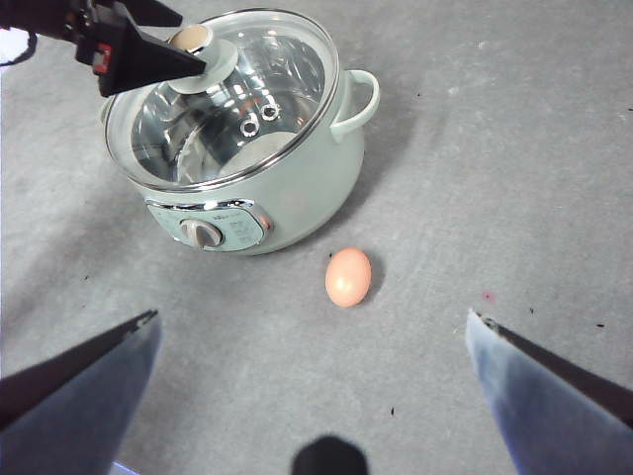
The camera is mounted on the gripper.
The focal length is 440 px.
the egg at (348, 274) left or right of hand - Right
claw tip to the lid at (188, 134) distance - 42.0 centimeters
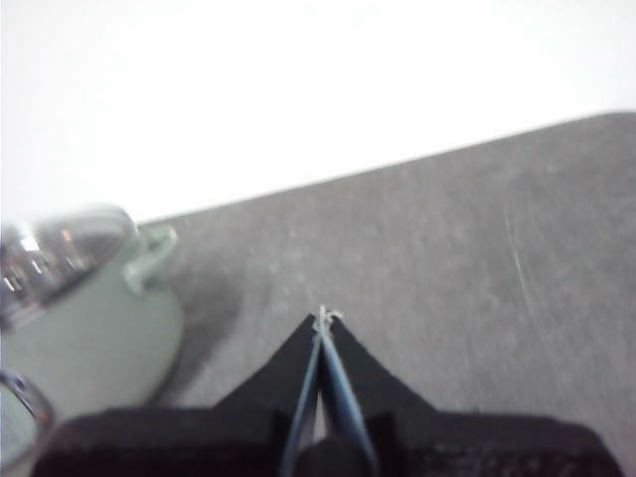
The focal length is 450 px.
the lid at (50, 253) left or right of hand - Left
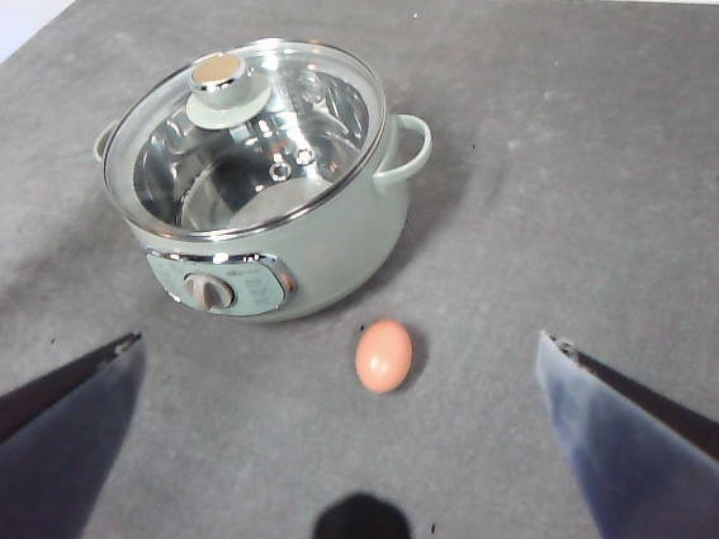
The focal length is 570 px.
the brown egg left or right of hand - Right
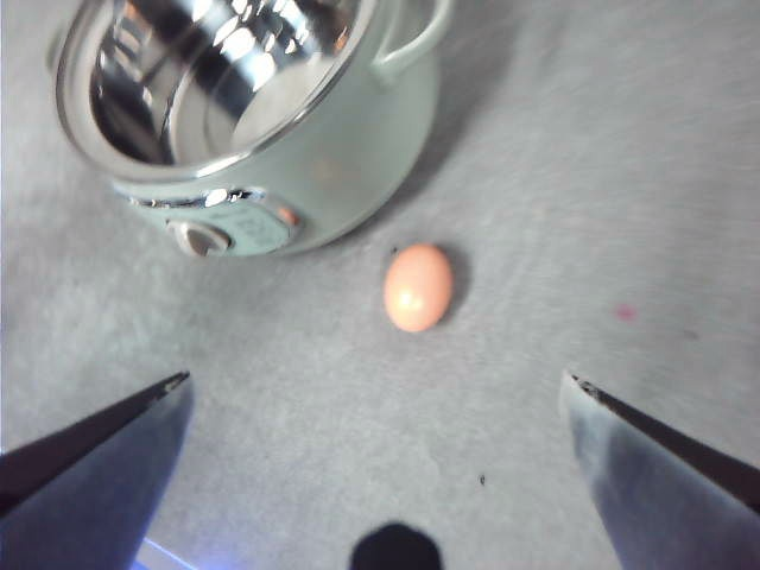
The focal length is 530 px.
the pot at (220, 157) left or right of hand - Left
